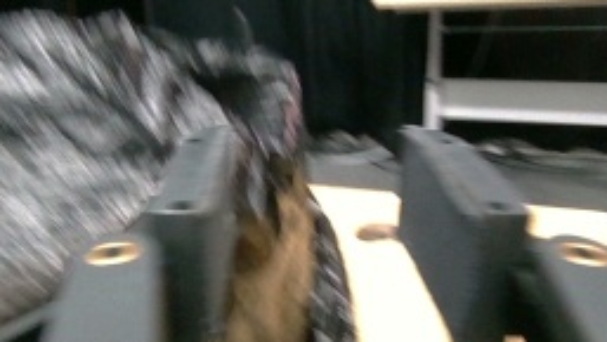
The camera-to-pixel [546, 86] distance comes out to one hundred seventy-six centimetres.
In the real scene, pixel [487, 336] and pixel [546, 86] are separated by one hundred eighty-nine centimetres, point to point.
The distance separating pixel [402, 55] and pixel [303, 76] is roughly forty-nine centimetres.
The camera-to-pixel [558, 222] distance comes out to fifty-five centimetres.
